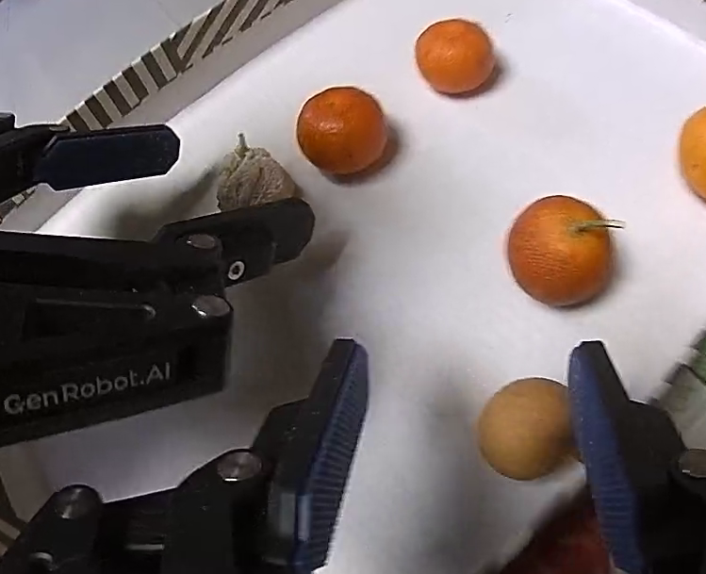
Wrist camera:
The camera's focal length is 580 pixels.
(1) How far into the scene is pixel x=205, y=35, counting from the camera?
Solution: ~9.0 in
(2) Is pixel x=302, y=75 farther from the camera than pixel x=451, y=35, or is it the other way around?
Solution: Pixel x=302, y=75
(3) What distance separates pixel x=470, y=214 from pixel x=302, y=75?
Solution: ~4.2 in
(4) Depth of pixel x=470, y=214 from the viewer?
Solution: ~7.4 in
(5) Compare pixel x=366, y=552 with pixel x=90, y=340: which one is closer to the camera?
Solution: Pixel x=90, y=340
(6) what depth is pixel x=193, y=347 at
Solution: ~4.3 in
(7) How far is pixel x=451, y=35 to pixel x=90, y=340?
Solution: ~6.6 in
